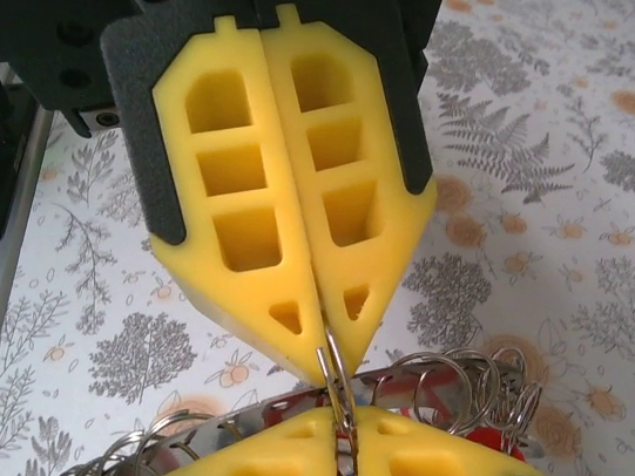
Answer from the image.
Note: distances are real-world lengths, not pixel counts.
**How far is point 397,102 away from point 344,421? Reply in plain English.**
About 5.9 centimetres, straight-line.

**I need to know: is point 344,421 nearer the camera than point 514,198 is?**
Yes

**Tell me the distance from the camera to point 22,427. Reply in plain English.**
The depth is 25.7 centimetres.

